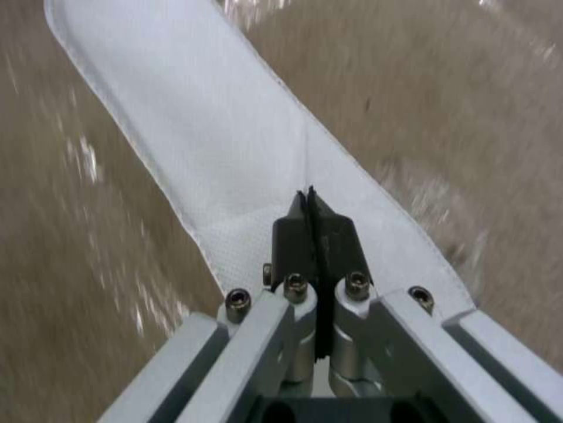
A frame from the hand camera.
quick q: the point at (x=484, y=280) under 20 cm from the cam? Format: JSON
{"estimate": false}
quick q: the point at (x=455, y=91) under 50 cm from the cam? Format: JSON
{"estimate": true}
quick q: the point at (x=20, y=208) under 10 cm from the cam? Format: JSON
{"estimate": false}
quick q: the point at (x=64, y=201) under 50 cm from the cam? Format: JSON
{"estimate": true}
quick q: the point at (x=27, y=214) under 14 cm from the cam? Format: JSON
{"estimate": false}
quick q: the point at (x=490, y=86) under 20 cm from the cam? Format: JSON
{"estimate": false}
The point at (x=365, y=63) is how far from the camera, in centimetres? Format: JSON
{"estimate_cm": 35.6}
